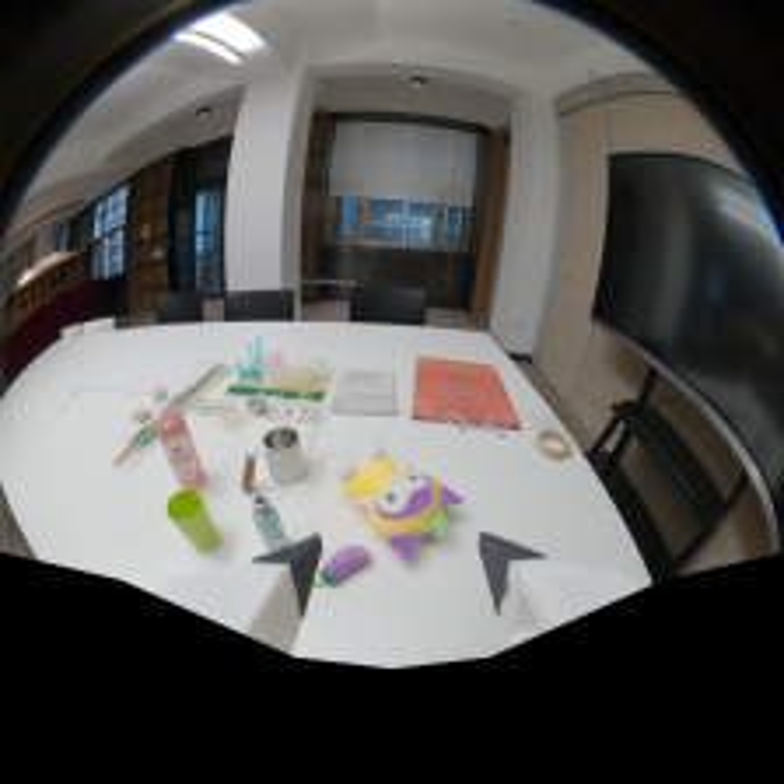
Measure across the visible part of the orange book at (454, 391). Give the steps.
Real size ≈ 29.9 cm
Edges: (413, 387), (510, 398)
Size in the image = sqrt((510 - 413)^2 + (398 - 387)^2) = 98 px
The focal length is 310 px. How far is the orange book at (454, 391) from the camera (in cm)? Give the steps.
Depth = focal length * real size / size in the image = 310 * 29.9 / 98 = 94.6 cm
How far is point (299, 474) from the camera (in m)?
0.563
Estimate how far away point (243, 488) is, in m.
0.503
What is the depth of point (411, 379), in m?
0.982
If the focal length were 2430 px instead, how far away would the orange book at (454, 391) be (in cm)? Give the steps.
Depth = focal length * real size / size in the image = 2430 * 29.9 / 98 = 741.4 cm
